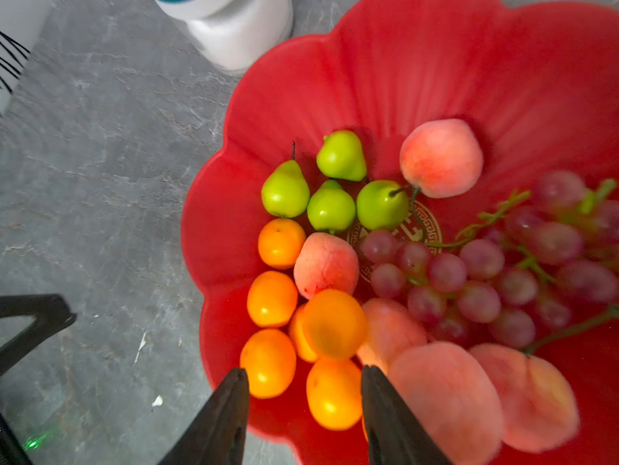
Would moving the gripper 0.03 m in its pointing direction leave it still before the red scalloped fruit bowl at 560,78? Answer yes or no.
Yes
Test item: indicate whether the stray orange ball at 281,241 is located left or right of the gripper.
Left
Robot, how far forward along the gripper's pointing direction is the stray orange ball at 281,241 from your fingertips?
0.081 m
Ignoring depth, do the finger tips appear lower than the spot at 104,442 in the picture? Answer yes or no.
No
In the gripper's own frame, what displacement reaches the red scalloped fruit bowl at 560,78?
Right by 0.128 m, up by 0.093 m, forward by 0.082 m
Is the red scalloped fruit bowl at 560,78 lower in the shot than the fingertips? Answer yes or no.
No
